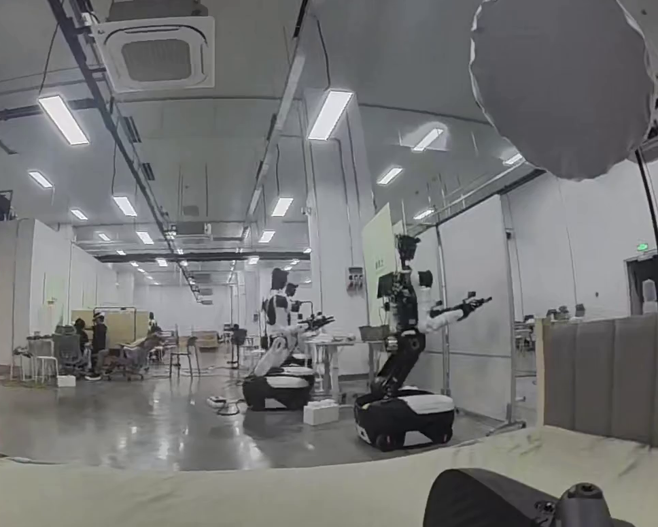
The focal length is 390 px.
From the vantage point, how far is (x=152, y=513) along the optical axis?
2.022 ft

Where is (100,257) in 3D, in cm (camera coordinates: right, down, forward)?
(-528.4, -20.0, 792.3)

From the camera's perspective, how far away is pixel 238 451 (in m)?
2.536

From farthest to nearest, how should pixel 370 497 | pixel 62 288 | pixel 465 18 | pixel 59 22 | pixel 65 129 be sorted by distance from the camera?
pixel 62 288, pixel 465 18, pixel 65 129, pixel 59 22, pixel 370 497

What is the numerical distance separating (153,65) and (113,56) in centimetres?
39.0

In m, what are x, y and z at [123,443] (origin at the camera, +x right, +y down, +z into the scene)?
(-1.529, 1.425, 2.476)

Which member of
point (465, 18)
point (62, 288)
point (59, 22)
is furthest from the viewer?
point (62, 288)

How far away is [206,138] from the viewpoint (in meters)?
7.782

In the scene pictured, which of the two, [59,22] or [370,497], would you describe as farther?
[59,22]

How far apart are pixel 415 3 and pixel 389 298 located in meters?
4.655

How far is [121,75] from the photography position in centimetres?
303.2

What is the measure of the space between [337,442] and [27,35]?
660.8cm

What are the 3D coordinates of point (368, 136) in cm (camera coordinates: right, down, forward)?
(93.9, -271.3, 820.1)

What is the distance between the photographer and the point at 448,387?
3.647 meters

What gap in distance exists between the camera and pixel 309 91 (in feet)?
23.159

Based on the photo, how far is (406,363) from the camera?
109.63 inches

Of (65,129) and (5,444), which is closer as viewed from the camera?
(5,444)

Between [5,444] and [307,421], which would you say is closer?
[5,444]

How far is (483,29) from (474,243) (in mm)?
2125

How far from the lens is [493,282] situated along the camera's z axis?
3.023 m

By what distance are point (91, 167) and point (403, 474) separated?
838.5 centimetres

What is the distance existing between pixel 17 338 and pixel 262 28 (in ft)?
22.488

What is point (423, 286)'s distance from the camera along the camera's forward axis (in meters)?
2.715
